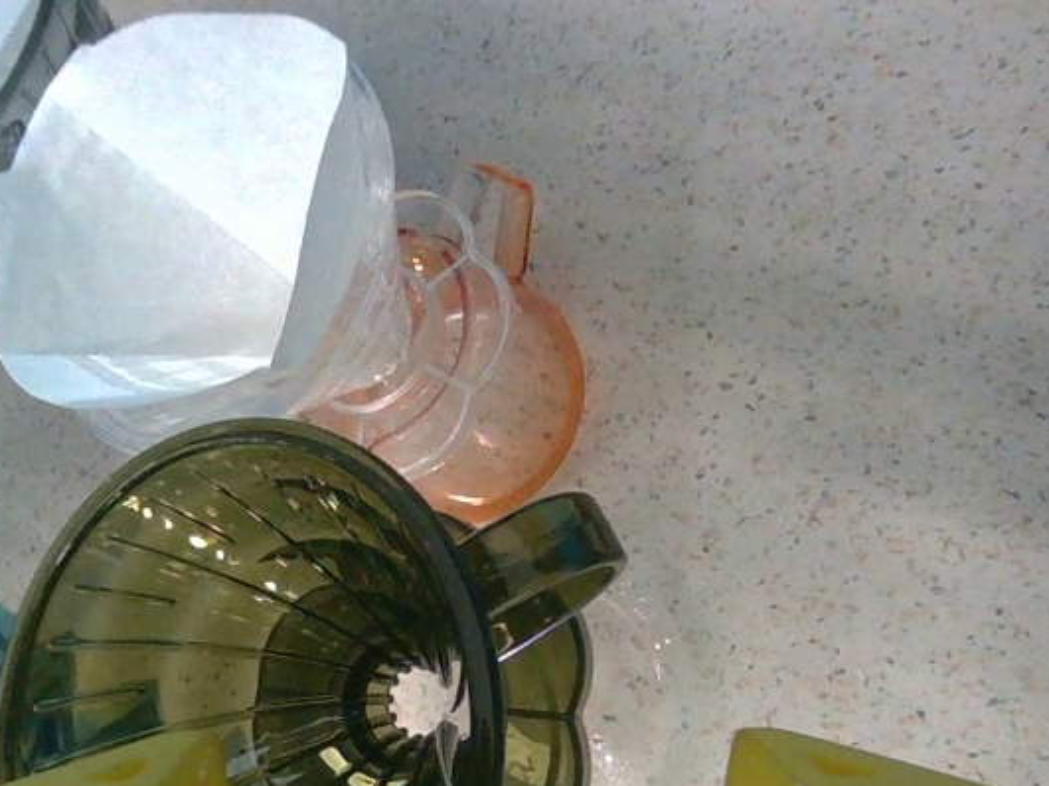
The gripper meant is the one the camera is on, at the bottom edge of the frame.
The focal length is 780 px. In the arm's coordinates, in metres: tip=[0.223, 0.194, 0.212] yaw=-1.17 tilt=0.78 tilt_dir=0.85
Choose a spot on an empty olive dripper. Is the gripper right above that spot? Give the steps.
Empty olive dripper: at (283, 674)
Spot straight below the gripper: (504, 759)
Gap right in the image ≈ -0.072 m
Gap up in the image ≈ 0.010 m
Image right, in the arm's axes = (cos(yaw), sin(yaw)) = (cos(-1.17), sin(-1.17)) = (0.390, -0.921)
Image up, in the arm's axes = (-sin(yaw), cos(yaw)) = (0.921, 0.390)
Move = gap right × image right + gap up × image up = -0.072 × (0.390, -0.921) + 0.010 × (0.921, 0.390) = (-0.019, 0.070) m
Target = tip + move = (0.223, 0.194) + (-0.019, 0.070) = (0.204, 0.264) m
Distance to move = √((-0.019)² + 0.070²) = 0.073 m
Lined up (within 0.02 m)? 0.073 ≥ 0.02, so no
